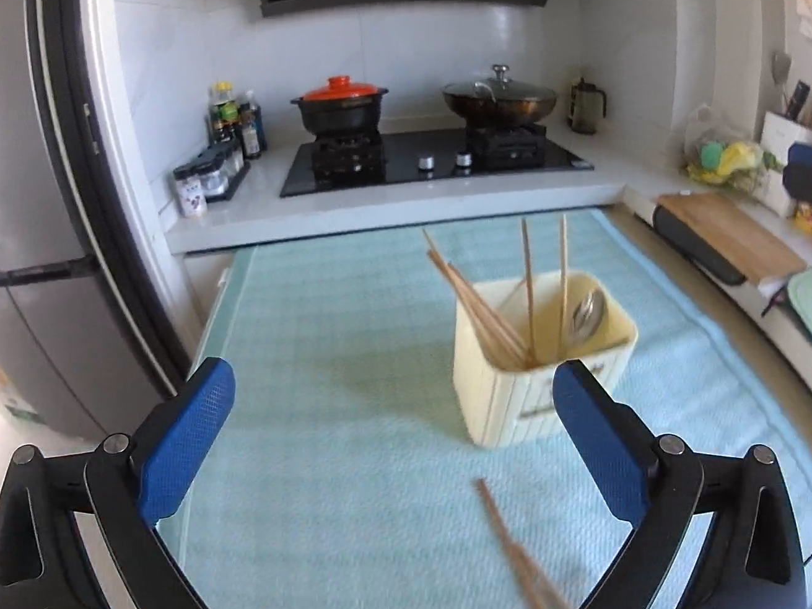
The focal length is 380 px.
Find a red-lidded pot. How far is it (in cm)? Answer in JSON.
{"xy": [340, 106], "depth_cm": 84.0}
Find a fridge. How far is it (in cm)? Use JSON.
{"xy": [93, 308], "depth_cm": 69.5}
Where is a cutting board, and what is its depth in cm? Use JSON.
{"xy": [709, 221], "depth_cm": 54.5}
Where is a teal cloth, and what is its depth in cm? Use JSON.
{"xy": [331, 520], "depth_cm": 29.1}
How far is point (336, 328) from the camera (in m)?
0.526
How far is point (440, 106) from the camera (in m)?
1.194
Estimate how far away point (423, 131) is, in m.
1.162
